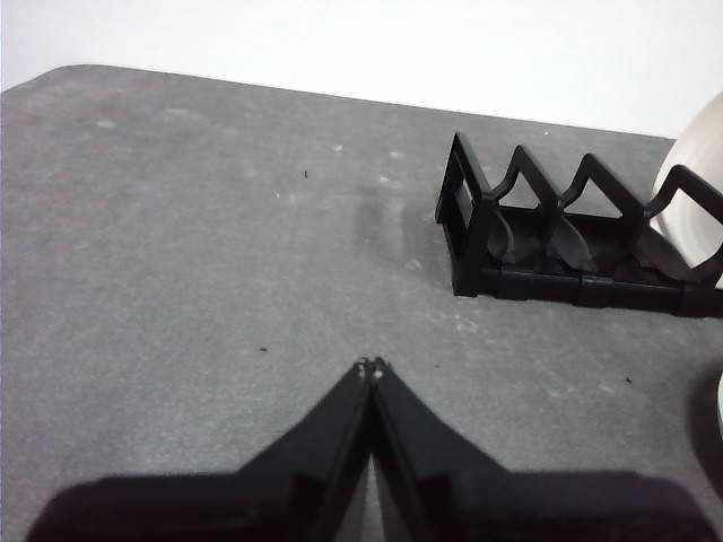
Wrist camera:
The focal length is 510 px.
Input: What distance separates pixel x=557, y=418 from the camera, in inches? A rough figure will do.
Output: The camera is 11 in from pixel x=557, y=418.
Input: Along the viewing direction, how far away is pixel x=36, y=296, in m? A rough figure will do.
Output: 0.30 m or so.
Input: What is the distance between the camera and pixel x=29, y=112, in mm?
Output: Pixel x=29, y=112 sits about 512 mm away.
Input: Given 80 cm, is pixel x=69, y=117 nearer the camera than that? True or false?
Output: True.
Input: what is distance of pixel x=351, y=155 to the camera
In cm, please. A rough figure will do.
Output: That's 53 cm.
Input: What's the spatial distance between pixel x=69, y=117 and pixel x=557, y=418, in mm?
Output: They're about 518 mm apart.
